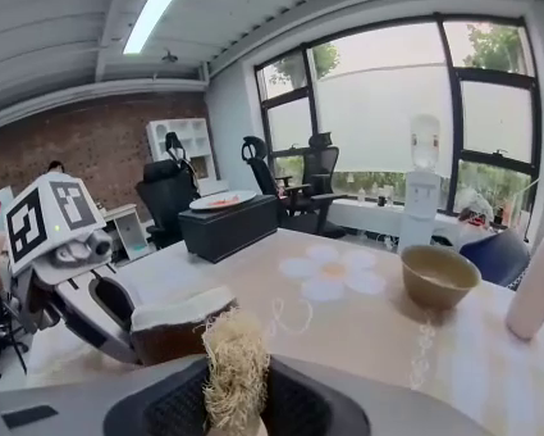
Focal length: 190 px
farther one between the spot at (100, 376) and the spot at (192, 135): the spot at (192, 135)
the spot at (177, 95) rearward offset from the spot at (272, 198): 252.2 centimeters
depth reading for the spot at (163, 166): 158.1 centimeters
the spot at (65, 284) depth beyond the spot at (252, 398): 3.7 centimeters
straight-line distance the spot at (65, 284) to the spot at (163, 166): 175.8 centimeters
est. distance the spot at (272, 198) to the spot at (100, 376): 46.1 centimeters
